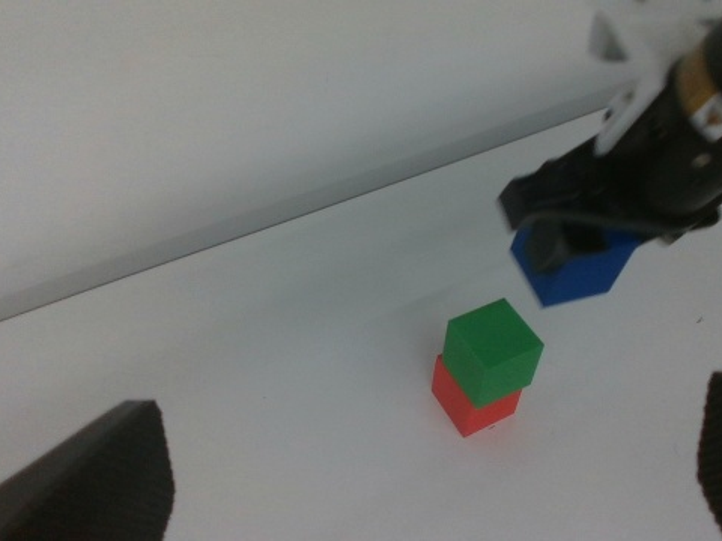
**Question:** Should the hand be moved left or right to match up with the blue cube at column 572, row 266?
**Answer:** Confirmed: right.

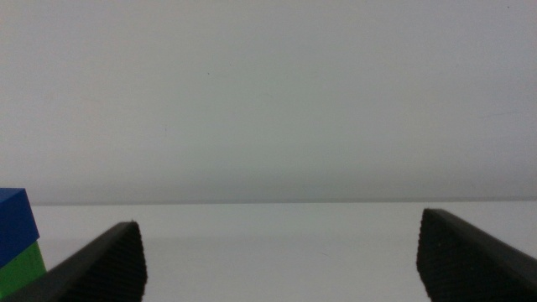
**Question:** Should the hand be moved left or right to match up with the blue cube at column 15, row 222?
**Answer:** Confirmed: left.

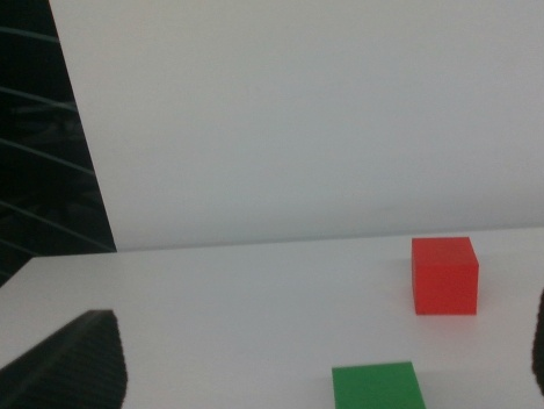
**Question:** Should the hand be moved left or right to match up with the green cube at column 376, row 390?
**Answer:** Confirmed: right.

